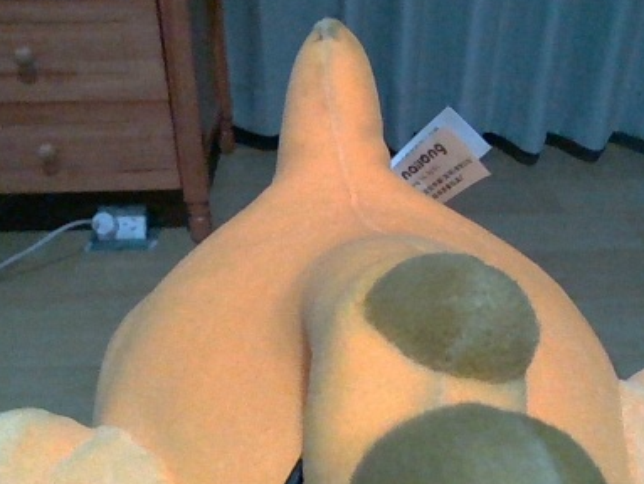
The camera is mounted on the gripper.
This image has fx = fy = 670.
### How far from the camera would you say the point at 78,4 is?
approximately 92.5 cm

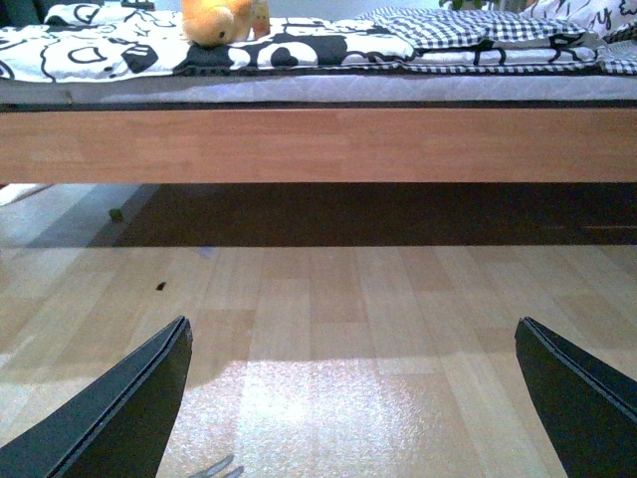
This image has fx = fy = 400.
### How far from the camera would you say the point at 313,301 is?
approximately 95.6 cm

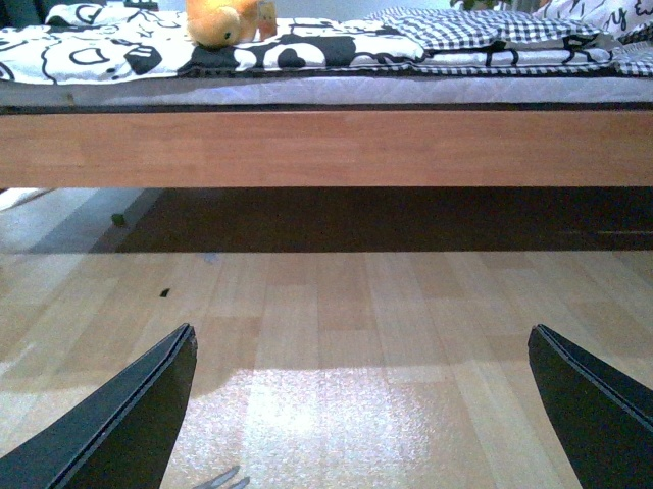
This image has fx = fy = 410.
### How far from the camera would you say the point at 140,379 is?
approximately 7.8 cm

